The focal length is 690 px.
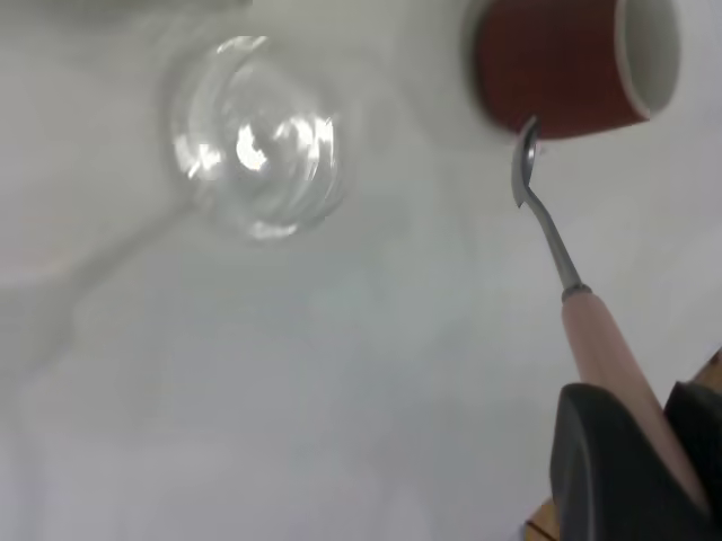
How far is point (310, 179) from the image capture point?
0.33m

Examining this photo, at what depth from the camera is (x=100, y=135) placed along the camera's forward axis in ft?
0.85

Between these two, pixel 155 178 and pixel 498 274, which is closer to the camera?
pixel 155 178

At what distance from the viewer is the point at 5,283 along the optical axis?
239mm

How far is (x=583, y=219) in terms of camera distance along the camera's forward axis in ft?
1.68

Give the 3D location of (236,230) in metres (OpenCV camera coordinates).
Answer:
(-0.058, -0.021, 0.302)

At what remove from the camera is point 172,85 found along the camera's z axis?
280 mm

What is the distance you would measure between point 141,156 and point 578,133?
0.23 meters

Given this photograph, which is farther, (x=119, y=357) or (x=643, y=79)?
(x=643, y=79)

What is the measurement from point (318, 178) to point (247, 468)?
0.457ft

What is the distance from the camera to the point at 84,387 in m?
0.26

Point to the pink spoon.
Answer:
(563, 271)

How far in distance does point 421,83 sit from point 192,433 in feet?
0.72

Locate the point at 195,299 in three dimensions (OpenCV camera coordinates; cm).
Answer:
(-7.3, 0.9, 29.1)

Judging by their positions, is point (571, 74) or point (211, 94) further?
point (571, 74)

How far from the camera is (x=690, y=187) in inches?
25.31

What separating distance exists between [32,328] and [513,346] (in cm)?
30.2

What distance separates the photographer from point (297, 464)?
0.33 m
